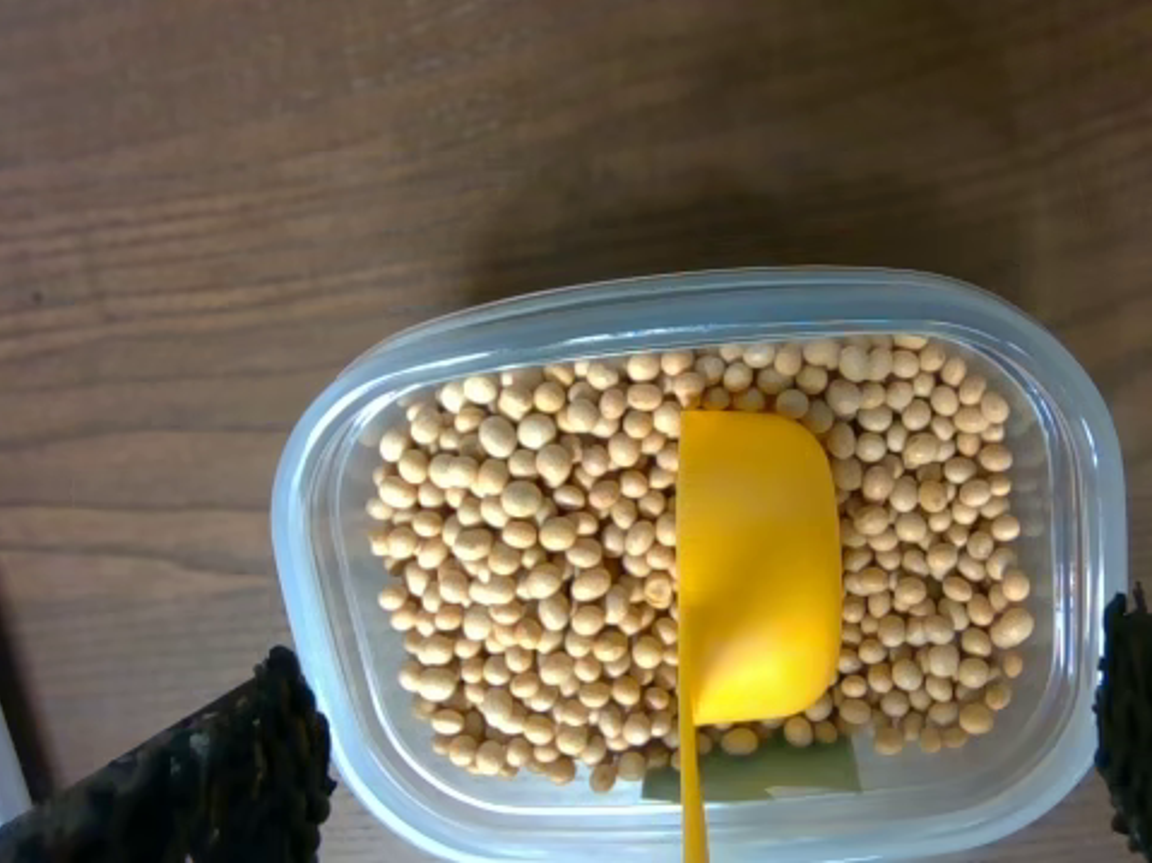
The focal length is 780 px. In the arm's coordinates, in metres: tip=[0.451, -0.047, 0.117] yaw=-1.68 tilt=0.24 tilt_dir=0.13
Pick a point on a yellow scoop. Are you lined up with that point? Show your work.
Yellow scoop: at (761, 563)
Spot straight below the gripper: (700, 558)
Gap right in the image ~ 0.012 m
Gap up in the image ~ -0.001 m
Image right, in the arm's axes = (cos(yaw), sin(yaw)) = (cos(-1.68), sin(-1.68)) = (-0.109, -0.994)
Image up, in the arm's axes = (-sin(yaw), cos(yaw)) = (0.994, -0.109)
Move = gap right * image right + gap up * image up = 0.012 * (-0.109, -0.994) + (-0.001) * (0.994, -0.109) = (-0.002, -0.012) m
Target = tip + move = (0.451, -0.047) + (-0.002, -0.012) = (0.449, -0.059) m
Length of the move = sqrt((-0.002)**2 + (-0.012)**2) = 0.012 m
Lined up (within 0.02 m)? 0.012 < 0.02, so yes
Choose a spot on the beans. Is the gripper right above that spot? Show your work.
Beans: at (525, 575)
Spot straight below the gripper: (700, 558)
Gap right in the image ~ -0.036 m
Gap up in the image ~ -0.009 m
Image right, in the arm's axes = (cos(yaw), sin(yaw)) = (cos(-1.68), sin(-1.68)) = (-0.109, -0.994)
Image up, in the arm's axes = (-sin(yaw), cos(yaw)) = (0.994, -0.109)
Move = gap right * image right + gap up * image up = -0.036 * (-0.109, -0.994) + (-0.009) * (0.994, -0.109) = (-0.005, 0.037) m
Target = tip + move = (0.451, -0.047) + (-0.005, 0.037) = (0.446, -0.010) m
Length of the move = sqrt((-0.005)**2 + 0.037**2) = 0.037 m
Lined up (within 0.02 m)? 0.037 >= 0.02, so no
